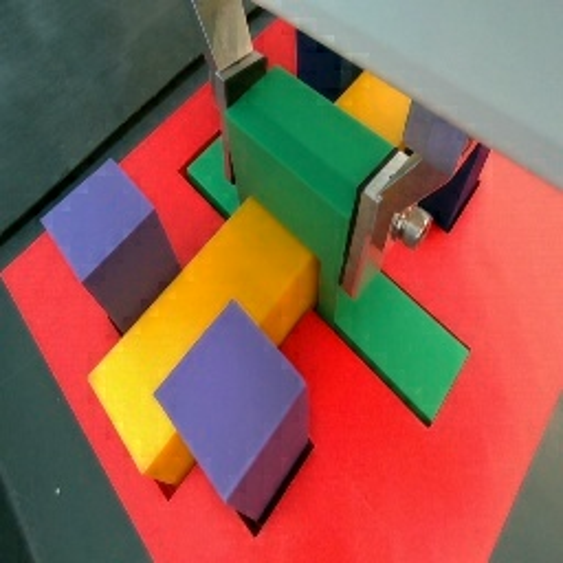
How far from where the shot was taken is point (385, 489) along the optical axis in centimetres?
12.8

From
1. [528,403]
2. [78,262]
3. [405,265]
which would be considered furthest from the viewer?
[405,265]

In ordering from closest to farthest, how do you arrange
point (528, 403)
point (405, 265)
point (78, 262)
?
1. point (78, 262)
2. point (528, 403)
3. point (405, 265)

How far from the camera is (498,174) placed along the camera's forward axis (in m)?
0.179

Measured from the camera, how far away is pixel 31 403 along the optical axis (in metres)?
0.212

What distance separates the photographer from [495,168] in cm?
18.1

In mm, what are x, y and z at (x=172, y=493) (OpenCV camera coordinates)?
(-42, 64, 139)

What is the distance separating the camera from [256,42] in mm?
243

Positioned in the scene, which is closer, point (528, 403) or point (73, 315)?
point (528, 403)

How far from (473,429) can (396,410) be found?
0.029 meters

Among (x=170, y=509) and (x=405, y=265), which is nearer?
(x=170, y=509)

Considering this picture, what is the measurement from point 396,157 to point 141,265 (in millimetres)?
92

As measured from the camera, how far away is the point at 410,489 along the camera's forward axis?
0.127m

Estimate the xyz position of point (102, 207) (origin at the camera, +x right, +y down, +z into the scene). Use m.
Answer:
(-0.061, -0.020, 0.121)

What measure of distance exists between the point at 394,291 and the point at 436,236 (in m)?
0.036

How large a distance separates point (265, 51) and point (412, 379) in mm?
191

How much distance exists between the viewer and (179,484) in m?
0.141

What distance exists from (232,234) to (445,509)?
113mm

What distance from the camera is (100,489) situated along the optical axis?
188mm

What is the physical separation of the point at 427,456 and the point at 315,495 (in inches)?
1.75

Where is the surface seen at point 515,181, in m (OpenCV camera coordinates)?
(0.124, -0.040, 0.176)

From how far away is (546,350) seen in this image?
142 mm

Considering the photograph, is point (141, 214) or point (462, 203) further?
point (462, 203)
